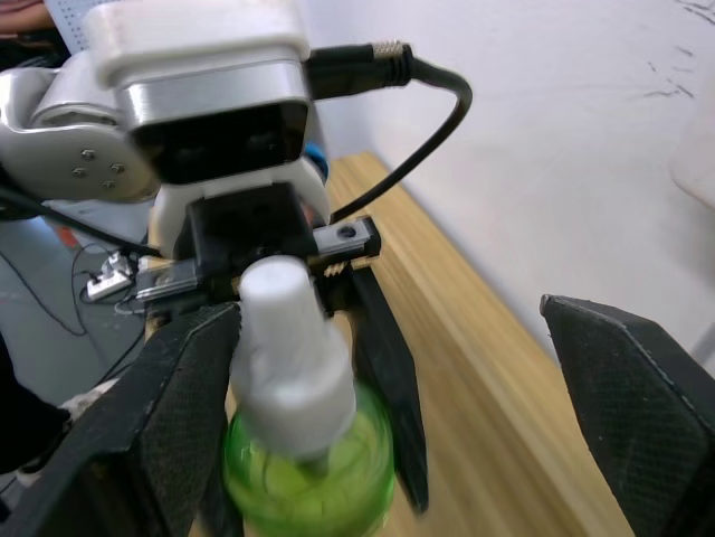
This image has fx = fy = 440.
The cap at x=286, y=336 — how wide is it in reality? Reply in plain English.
Measured across, the cap at x=286, y=336 comes to 27 mm.
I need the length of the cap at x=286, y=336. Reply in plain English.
The longest visible dimension of the cap at x=286, y=336 is 46 mm.
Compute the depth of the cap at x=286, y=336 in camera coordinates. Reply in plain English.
The depth of the cap at x=286, y=336 is 88 mm.
